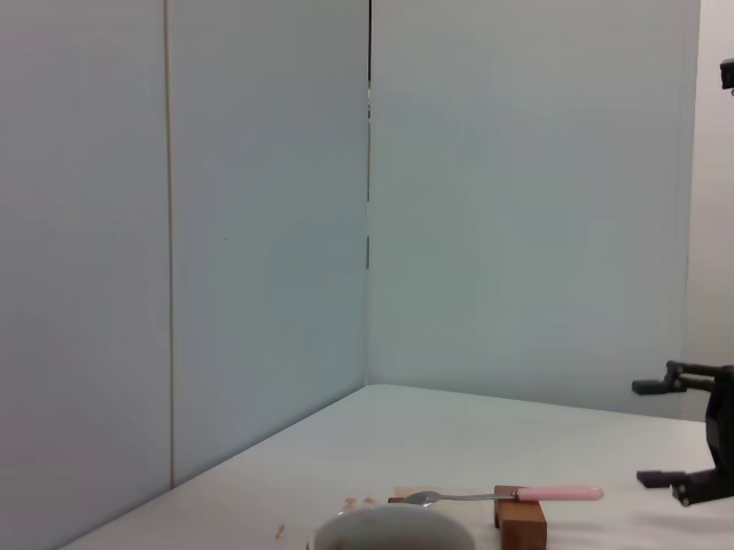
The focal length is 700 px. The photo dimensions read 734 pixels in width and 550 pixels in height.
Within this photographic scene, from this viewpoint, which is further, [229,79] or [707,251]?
[707,251]

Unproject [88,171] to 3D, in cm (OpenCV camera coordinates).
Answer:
(-19.3, -7.6, 50.3)

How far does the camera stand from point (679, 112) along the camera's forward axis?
2.765 ft

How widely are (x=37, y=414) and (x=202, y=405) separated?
182 mm

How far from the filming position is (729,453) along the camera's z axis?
45.2 centimetres

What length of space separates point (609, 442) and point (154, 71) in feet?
1.85

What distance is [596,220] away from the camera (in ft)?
2.87

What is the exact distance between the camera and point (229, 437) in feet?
2.22

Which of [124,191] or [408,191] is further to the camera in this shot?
[408,191]

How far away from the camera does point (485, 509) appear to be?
1.832 ft

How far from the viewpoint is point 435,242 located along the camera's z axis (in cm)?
94.5

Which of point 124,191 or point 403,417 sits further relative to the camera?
point 403,417

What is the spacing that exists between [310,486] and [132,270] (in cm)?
23.8

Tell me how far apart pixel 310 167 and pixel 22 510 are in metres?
0.47

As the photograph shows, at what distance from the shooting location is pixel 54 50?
471mm

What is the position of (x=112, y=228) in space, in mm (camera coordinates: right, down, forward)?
(-184, -37, 526)

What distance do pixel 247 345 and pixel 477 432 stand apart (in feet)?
0.88

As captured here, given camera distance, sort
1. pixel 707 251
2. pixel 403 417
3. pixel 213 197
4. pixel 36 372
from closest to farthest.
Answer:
pixel 36 372 < pixel 213 197 < pixel 403 417 < pixel 707 251

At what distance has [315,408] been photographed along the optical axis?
84.2 cm

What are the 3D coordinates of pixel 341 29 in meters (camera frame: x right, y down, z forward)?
(-0.022, -0.308, 0.867)

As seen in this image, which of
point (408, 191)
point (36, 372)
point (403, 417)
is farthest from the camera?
point (408, 191)

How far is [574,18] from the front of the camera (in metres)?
0.87

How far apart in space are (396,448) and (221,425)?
6.91 inches
